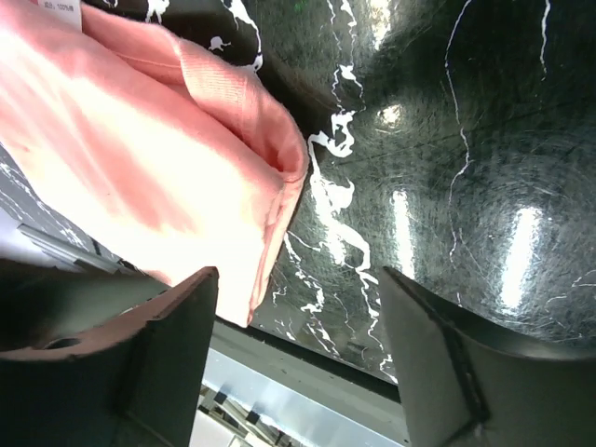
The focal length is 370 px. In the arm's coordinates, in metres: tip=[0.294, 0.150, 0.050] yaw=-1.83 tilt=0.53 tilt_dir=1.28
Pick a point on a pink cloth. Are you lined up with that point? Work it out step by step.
Pink cloth: pixel (152, 142)
Going straight down, the gripper lands at: (344, 206)
Error right in the picture ≈ -0.082 m
Error up in the picture ≈ 0.028 m
Picture right, in the arm's axes = (cos(yaw), sin(yaw)) = (cos(-1.83), sin(-1.83)) = (-0.256, -0.967)
Picture up, in the arm's axes = (-sin(yaw), cos(yaw)) = (0.967, -0.256)
Move = error right × picture right + error up × picture up = -0.082 × (-0.256, -0.967) + 0.028 × (0.967, -0.256) = (0.048, 0.072) m
New position = tip + move = (0.294, 0.150) + (0.048, 0.072) = (0.342, 0.222) m
Length of the move = √(0.048² + 0.072²) = 0.087 m
Lined up (within 0.02 m)? 0.087 ≥ 0.02, so no
